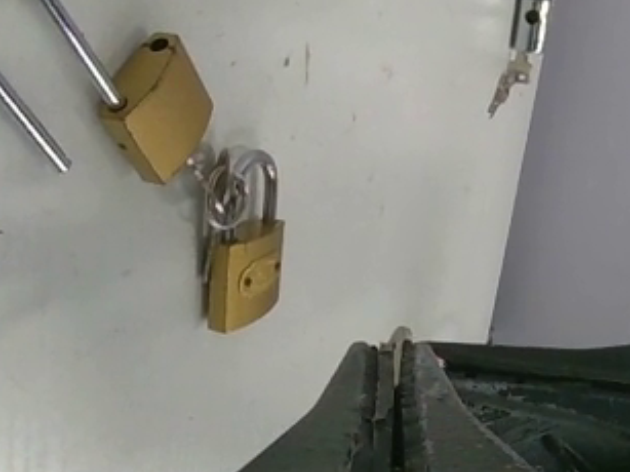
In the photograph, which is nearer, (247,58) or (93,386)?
(93,386)

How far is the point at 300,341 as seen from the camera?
353mm

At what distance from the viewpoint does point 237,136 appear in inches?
10.52

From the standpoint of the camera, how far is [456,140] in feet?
1.684

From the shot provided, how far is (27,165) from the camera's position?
0.188 meters

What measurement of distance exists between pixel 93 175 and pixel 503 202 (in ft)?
1.778

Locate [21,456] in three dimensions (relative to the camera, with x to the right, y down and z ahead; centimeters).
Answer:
(-7.3, 5.5, 20.6)

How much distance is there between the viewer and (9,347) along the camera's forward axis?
194mm

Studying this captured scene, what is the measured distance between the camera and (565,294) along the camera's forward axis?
0.786 m

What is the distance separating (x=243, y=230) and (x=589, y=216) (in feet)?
1.877

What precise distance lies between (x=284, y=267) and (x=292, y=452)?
230mm

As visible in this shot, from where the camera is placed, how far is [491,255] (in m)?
0.705

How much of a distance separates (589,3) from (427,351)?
0.696m

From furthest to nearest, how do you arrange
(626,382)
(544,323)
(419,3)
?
(544,323), (419,3), (626,382)

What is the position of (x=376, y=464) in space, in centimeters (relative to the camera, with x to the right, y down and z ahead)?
(0.7, 2.5, 8.8)

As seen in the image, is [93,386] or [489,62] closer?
[93,386]

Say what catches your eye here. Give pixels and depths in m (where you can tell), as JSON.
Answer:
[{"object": "small padlock", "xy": [245, 273], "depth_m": 0.268}, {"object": "silver key", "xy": [397, 343]}]

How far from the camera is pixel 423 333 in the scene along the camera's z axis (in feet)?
1.803
